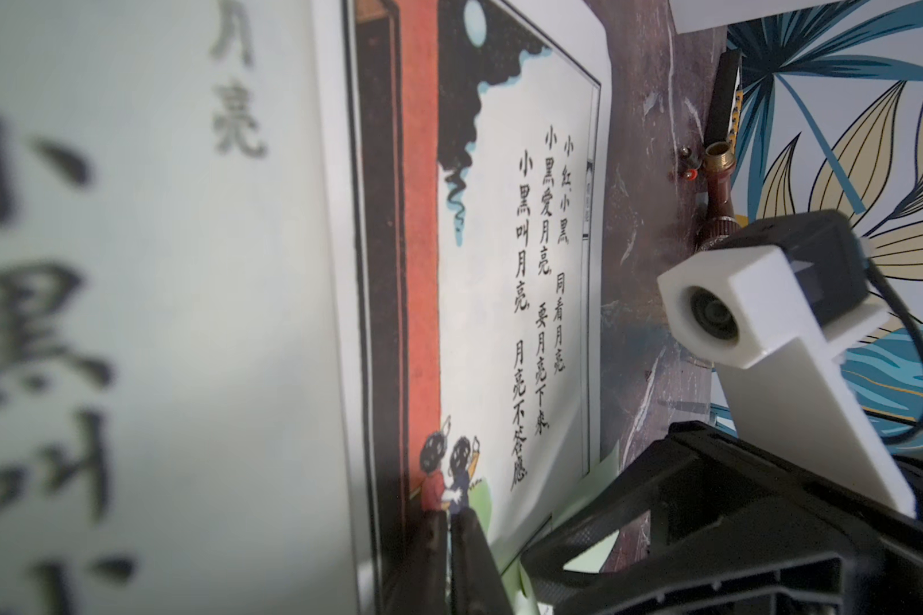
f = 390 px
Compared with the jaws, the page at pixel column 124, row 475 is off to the left.
